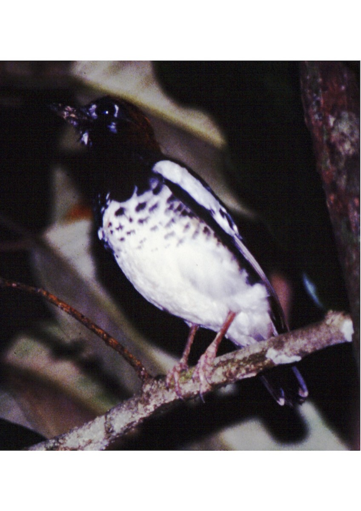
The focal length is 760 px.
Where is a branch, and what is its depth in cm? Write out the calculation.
Position in the image: (190, 388)
Edges: (36, 450), (350, 320)
Apparent span = √((350 - 36)² + (450 - 320)²) = 340 px
Physical span ≈ 13.9 cm
Depth = focal length · physical span / apparent span = 760 · 13.9 / 340 = 31.1 cm
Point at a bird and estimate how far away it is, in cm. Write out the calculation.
Position in the image: (177, 239)
Edges: (85, 106), (289, 405)
Apparent span = √((289 - 85)² + (405 - 106)²) = 362 px
Physical span ≈ 15.6 cm
Depth = focal length · physical span / apparent span = 760 · 15.6 / 362 = 32.8 cm
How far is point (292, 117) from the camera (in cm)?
33.0
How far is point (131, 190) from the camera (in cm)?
32.9
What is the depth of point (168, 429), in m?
0.337
